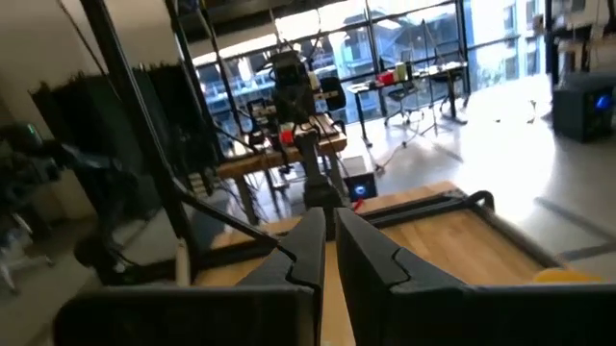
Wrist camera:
Of the pair the spot at (166, 137) and the spot at (43, 281), the one farther out is the spot at (43, 281).
Subtracting the depth of the spot at (416, 160) from that of the spot at (390, 112) gives 1.12 m.
The z-distance from the camera to the spot at (523, 207) is 2.15 m.
Seen from the camera, the spot at (40, 18) lies at a depth of 3.02 m.
Along the camera's viewing axis, the spot at (418, 57) is 4.45 m out.
The actual distance between the spot at (43, 281) and the spot at (390, 112) is close to 4.37 m.
The Euclidean distance from the spot at (166, 137) to the spot at (416, 160) measures 2.59 m.
